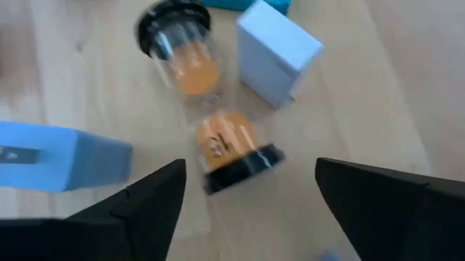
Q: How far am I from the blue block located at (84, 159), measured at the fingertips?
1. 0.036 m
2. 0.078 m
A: 2. 0.078 m
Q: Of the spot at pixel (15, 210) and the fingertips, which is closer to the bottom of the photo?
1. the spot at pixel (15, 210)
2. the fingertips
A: 1. the spot at pixel (15, 210)
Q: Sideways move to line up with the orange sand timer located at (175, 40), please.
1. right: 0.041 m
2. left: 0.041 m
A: 2. left: 0.041 m
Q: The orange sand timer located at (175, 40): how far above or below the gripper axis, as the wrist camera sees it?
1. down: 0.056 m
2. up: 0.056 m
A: 2. up: 0.056 m
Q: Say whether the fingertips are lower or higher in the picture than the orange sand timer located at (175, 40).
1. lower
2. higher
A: 1. lower
